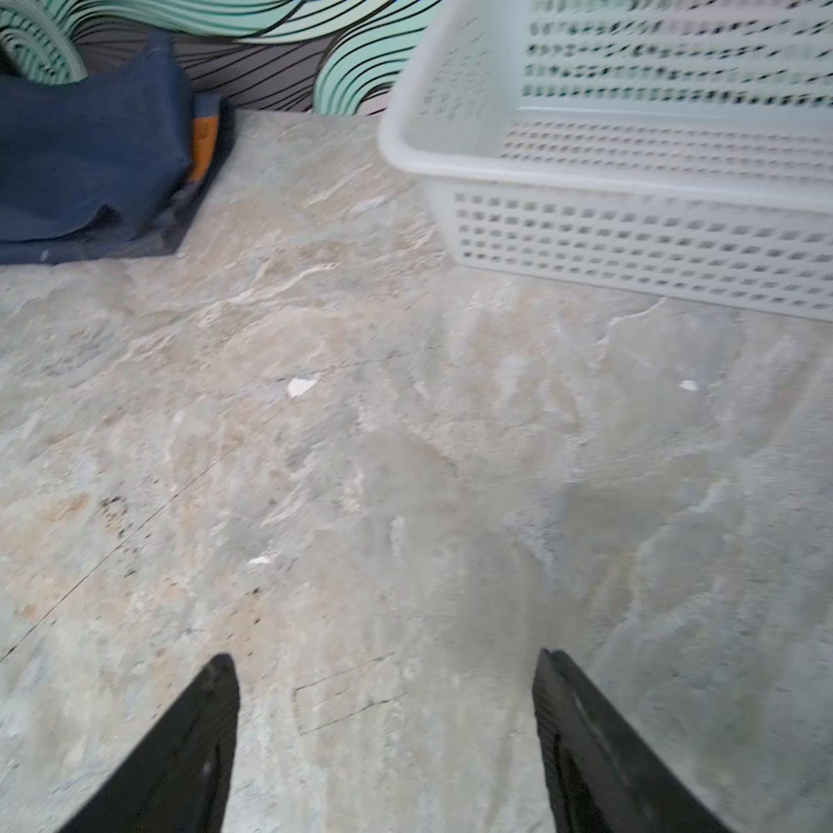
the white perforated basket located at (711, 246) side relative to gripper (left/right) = right
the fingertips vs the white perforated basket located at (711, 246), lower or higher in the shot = lower
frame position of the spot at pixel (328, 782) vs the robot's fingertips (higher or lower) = lower
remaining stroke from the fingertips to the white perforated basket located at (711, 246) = 20.3 cm
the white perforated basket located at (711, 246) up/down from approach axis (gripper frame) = 5.1 cm up
